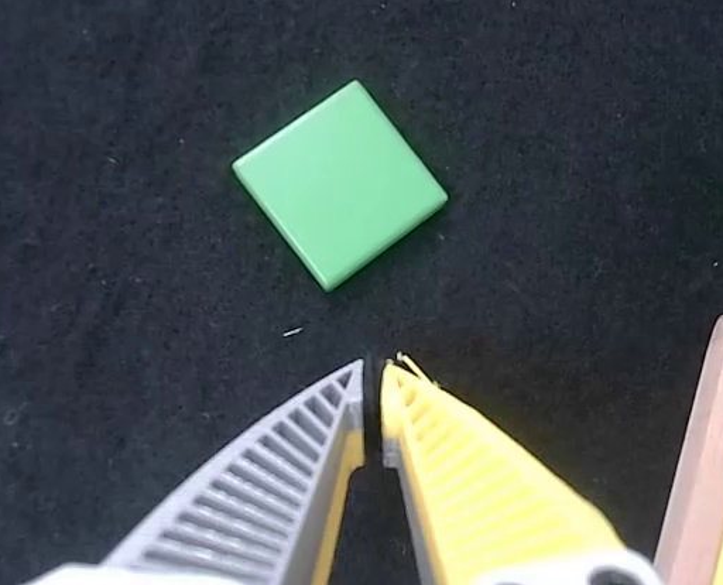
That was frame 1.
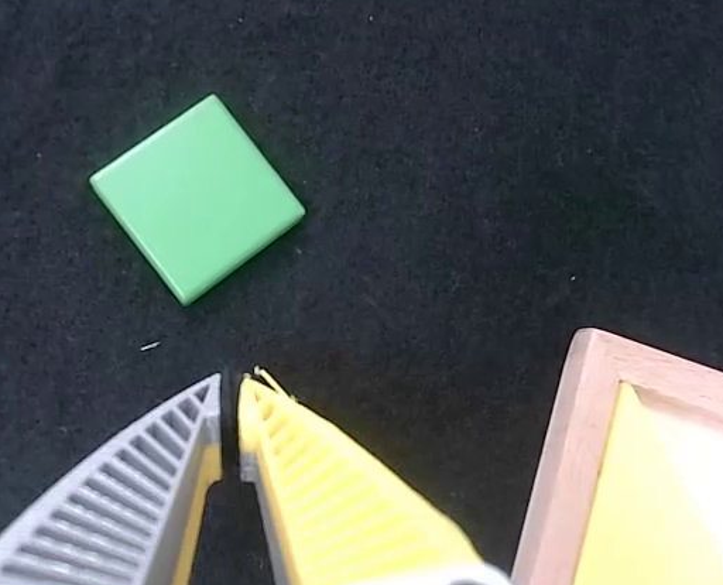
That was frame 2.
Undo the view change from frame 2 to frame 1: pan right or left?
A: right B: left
A
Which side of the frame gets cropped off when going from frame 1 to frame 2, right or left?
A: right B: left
B
